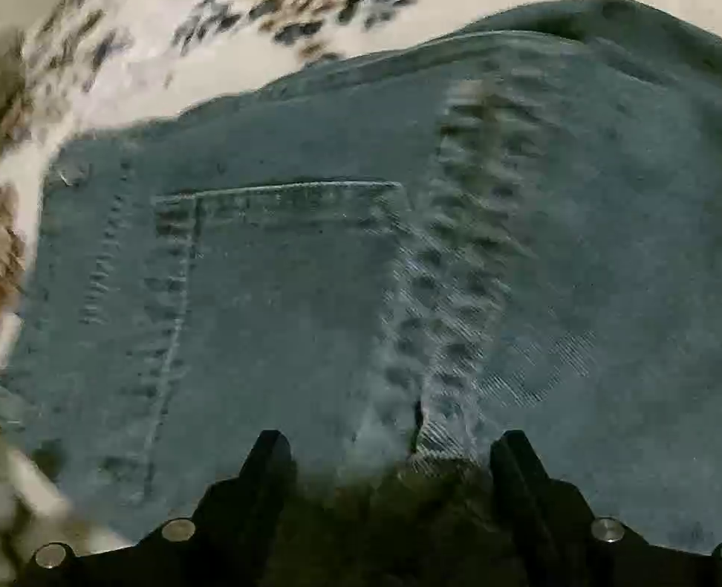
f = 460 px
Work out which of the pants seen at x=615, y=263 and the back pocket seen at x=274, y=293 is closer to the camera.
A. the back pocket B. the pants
B.

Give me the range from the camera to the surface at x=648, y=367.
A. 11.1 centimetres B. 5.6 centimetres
A.

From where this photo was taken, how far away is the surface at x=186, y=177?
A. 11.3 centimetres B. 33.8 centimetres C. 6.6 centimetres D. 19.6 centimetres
D.

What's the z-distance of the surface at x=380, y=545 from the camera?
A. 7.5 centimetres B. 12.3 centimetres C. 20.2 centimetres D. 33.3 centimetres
B.

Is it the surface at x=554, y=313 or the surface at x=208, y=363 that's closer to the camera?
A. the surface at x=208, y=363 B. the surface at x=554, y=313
B.

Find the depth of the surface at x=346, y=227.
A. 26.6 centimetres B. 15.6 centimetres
B.

